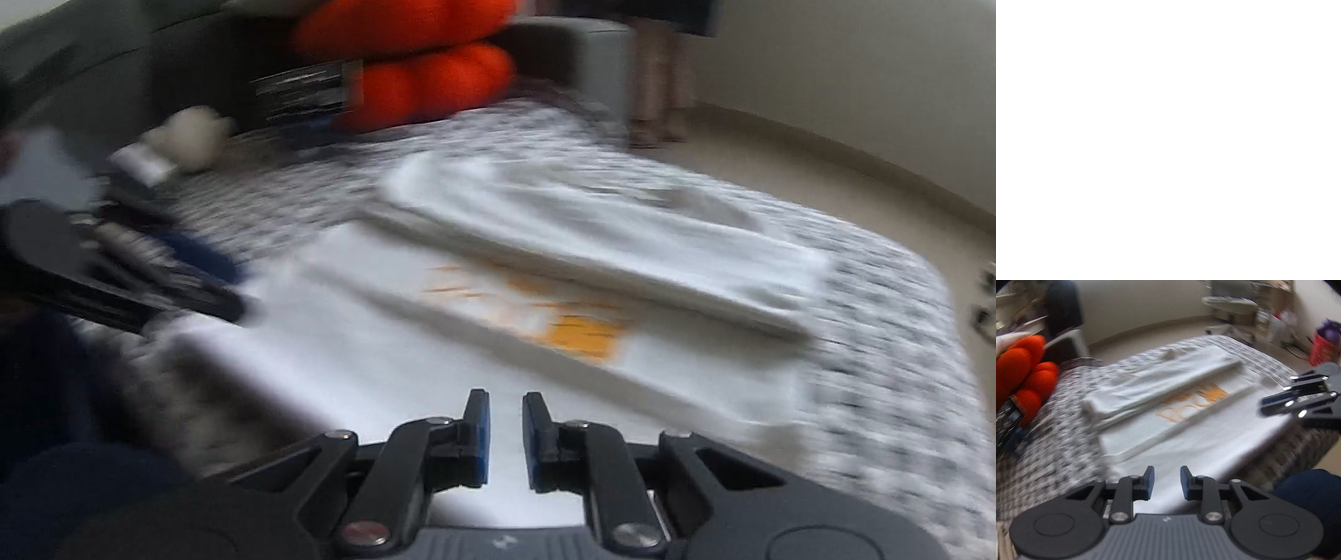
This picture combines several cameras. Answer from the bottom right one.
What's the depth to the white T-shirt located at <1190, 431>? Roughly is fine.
Roughly 24 centimetres.

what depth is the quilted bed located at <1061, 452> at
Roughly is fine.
Estimated at 26 centimetres.

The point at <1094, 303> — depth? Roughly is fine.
It's about 130 centimetres away.

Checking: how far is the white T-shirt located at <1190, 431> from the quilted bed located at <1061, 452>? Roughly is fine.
Somewhere around 24 centimetres.

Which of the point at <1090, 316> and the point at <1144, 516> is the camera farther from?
The point at <1090, 316> is the farther one.

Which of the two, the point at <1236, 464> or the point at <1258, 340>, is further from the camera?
The point at <1258, 340> is the farther one.

